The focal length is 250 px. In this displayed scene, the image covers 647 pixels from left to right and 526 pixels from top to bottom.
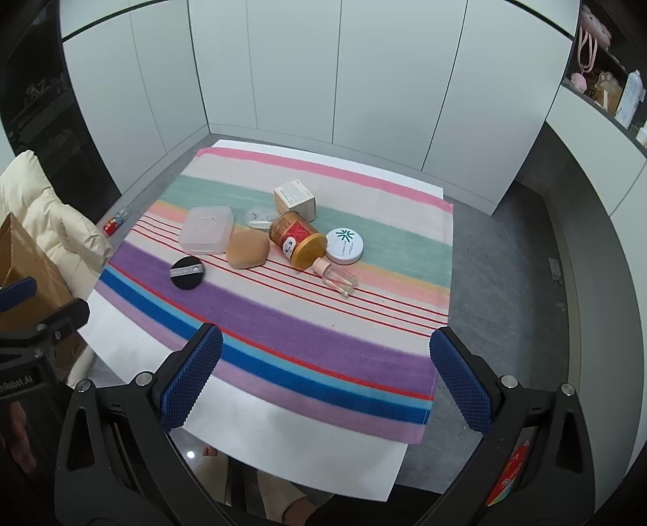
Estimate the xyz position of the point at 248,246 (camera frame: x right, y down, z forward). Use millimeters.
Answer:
(-108, -12, 345)

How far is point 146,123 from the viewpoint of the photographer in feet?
3.072

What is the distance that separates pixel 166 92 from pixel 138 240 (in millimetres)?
1170

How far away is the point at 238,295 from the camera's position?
1.041 feet

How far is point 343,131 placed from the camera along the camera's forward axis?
3.624 ft

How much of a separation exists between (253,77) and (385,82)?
26.54 inches

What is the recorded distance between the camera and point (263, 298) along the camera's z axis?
31.7 centimetres

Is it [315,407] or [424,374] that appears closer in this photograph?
[315,407]

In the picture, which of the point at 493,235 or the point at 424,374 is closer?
the point at 424,374

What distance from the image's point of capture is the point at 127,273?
12.71 inches

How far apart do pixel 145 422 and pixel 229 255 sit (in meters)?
0.310

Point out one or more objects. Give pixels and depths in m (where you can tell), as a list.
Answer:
- tipped red-and-gold jar (297, 239): 0.308 m
- striped cloth (283, 324): 0.299 m
- small beige carton (295, 198): 0.350 m
- small clear bottle (338, 278)
- white round tin (345, 245): 0.350 m

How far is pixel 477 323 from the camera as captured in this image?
30.22 inches

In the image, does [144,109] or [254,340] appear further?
[144,109]

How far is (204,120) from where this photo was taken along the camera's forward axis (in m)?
1.324

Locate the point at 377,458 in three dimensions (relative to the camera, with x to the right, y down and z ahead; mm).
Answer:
(60, 230, 207)

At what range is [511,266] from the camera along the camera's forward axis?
91.1cm

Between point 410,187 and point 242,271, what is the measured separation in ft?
1.131
